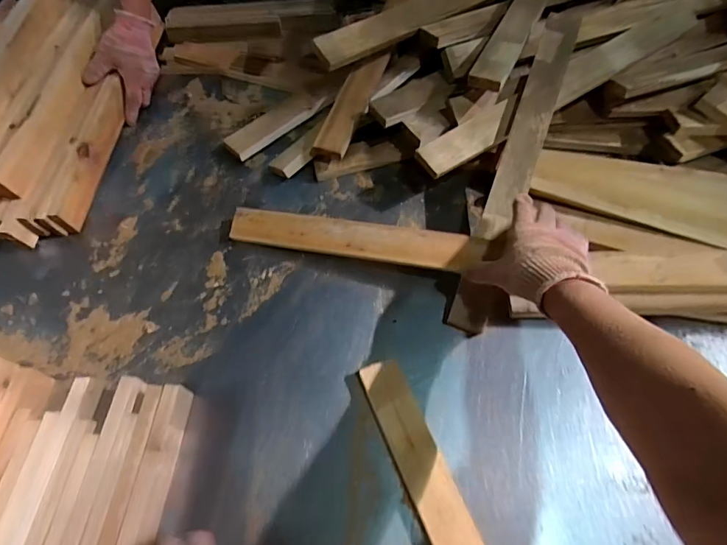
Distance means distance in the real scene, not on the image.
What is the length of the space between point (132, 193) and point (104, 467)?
0.451 m

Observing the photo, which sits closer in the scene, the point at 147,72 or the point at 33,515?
the point at 33,515

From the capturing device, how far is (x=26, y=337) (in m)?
0.621

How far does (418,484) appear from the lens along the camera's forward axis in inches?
19.29

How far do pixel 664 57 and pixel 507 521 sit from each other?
2.529 feet

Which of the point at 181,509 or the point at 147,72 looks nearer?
the point at 181,509

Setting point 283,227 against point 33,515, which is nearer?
point 33,515

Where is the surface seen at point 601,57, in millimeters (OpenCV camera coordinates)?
(376, -340, 692)

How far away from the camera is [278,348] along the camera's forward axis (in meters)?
0.586

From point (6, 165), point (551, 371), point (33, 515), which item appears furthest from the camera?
point (6, 165)

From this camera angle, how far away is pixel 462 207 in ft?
2.324

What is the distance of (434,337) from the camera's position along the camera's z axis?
593mm

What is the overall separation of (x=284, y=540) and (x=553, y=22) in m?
0.818

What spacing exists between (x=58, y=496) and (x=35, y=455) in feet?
0.186

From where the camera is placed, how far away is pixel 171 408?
507 millimetres

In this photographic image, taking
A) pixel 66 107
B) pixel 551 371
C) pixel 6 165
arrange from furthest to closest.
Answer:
pixel 66 107 > pixel 6 165 > pixel 551 371

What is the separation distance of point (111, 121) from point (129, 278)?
310 millimetres

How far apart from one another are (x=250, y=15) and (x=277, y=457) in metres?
1.323

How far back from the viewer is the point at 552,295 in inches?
17.10

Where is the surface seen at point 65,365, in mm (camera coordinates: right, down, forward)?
(-412, 129, 586)

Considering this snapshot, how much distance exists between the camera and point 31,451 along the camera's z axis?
0.487 m

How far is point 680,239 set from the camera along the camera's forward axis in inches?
24.01

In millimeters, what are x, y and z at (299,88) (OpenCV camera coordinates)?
(-127, -363, 845)
